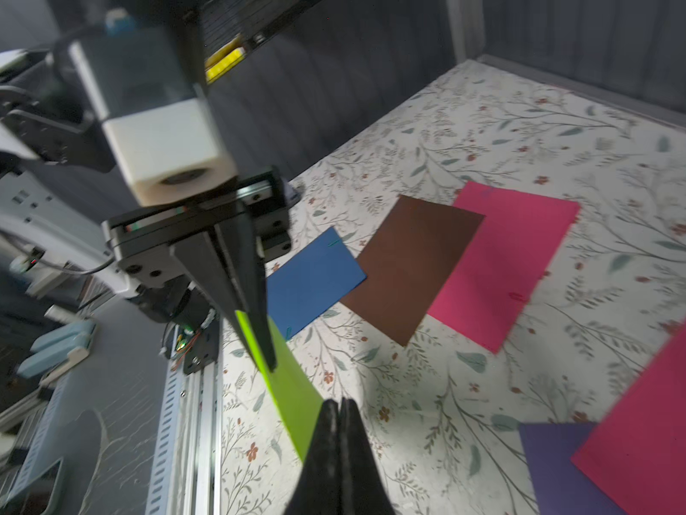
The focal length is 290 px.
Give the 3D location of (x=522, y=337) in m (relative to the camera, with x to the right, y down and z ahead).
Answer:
(0.191, 0.079, 0.308)

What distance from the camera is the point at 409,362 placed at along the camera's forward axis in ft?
1.142

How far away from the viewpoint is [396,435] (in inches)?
12.31

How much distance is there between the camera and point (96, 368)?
66.5cm

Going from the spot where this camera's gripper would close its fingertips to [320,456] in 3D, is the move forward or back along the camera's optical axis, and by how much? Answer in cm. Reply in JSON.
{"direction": "back", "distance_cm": 2.6}

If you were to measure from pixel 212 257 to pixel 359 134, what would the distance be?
2.014 ft

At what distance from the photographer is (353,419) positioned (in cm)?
8.3

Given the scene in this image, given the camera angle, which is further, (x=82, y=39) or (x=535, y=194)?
(x=535, y=194)

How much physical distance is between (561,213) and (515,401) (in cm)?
22.5

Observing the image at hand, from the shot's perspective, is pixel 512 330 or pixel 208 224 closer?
pixel 208 224

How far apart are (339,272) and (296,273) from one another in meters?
0.093

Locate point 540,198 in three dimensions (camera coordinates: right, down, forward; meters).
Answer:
(0.264, -0.074, 0.385)

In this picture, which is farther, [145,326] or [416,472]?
[145,326]

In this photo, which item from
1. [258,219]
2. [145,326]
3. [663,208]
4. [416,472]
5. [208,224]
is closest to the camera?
[208,224]

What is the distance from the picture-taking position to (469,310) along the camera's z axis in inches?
13.72

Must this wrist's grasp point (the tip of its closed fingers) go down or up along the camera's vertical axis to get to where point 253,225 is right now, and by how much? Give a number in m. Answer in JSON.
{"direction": "up", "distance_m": 0.066}

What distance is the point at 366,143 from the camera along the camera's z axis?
65.5 centimetres

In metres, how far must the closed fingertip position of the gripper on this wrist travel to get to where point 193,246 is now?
0.114

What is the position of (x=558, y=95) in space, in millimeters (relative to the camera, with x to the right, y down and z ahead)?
(353, -247, 467)

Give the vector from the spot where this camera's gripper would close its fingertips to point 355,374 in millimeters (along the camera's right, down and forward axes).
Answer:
(16, 90, 275)

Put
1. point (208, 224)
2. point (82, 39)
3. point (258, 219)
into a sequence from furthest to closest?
1. point (258, 219)
2. point (208, 224)
3. point (82, 39)

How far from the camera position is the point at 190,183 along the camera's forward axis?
4.30 inches

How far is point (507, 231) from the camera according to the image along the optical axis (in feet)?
1.249

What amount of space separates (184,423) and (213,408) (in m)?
0.056

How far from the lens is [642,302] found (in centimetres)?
27.7

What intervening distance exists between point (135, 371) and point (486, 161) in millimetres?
757

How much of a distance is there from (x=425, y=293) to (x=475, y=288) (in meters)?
0.061
